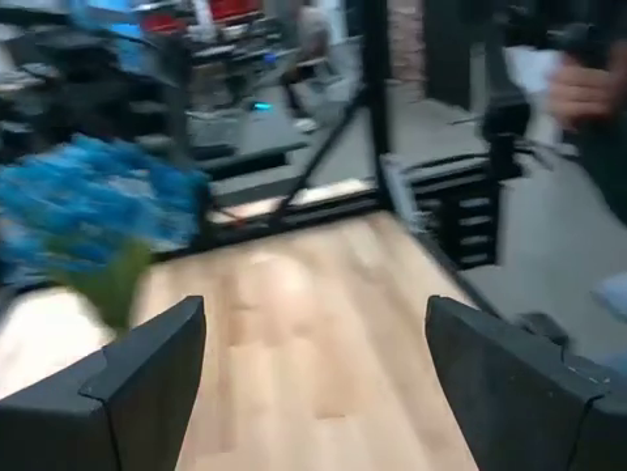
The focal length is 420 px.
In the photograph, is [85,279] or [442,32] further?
[442,32]

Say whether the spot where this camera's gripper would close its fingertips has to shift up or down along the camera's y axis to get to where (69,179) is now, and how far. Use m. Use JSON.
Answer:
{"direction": "up", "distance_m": 0.063}

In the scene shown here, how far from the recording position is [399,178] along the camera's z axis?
77.0 cm

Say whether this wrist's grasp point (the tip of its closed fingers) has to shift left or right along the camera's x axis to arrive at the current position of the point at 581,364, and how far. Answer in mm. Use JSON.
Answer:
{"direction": "right", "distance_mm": 43}

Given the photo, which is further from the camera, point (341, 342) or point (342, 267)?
point (342, 267)

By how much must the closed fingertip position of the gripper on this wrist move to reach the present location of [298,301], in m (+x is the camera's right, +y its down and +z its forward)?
(-0.024, 0.076, 0.510)

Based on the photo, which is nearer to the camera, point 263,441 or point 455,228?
point 263,441

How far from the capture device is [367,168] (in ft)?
2.800

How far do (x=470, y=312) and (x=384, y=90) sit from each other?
2.256 ft

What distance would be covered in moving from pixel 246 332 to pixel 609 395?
1.770 feet

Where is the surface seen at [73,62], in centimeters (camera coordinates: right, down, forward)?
(-25.6, -18.5, 43.1)

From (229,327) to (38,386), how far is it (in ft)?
1.793

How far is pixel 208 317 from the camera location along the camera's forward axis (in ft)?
2.017

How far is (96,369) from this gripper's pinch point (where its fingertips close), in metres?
0.058

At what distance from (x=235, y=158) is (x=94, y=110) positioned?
0.680 metres

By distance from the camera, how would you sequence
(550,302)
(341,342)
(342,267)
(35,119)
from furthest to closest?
1. (550,302)
2. (342,267)
3. (341,342)
4. (35,119)

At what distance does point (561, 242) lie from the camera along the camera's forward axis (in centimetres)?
223.8

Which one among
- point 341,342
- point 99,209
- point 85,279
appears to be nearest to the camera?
point 99,209

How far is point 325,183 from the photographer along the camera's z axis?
93.8cm

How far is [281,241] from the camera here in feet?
2.583

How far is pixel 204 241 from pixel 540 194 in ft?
8.277

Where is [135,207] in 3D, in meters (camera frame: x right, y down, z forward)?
(-0.139, -0.022, 0.319)

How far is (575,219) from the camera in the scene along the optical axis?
2.423 m

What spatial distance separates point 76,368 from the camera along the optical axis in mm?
65

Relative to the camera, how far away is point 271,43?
4012mm

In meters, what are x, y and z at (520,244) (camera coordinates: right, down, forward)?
(1.068, 0.044, 2.279)

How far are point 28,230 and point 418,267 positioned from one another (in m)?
0.508
